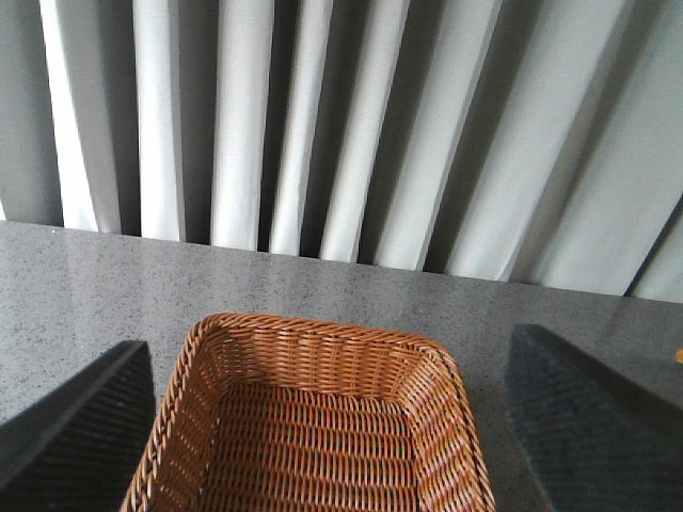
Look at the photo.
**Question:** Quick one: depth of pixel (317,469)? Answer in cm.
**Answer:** Approximately 42.5 centimetres.

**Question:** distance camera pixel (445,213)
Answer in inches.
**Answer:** About 28.4 inches from the camera.

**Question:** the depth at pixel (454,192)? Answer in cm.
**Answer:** Around 70.4 centimetres.

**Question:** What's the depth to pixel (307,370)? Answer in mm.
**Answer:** The camera is 492 millimetres from pixel (307,370).

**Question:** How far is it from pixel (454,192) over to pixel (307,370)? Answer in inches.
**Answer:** Straight line: 13.2 inches.

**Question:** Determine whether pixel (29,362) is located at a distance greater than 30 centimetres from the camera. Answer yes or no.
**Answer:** Yes.

